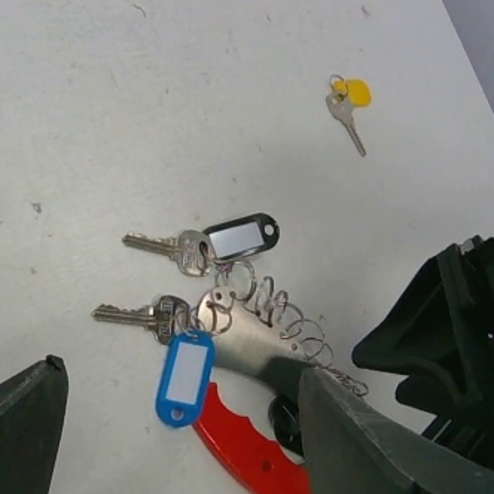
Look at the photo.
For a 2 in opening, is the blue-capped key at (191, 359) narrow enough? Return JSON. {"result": true}
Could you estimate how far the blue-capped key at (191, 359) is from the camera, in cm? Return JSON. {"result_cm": 28.8}
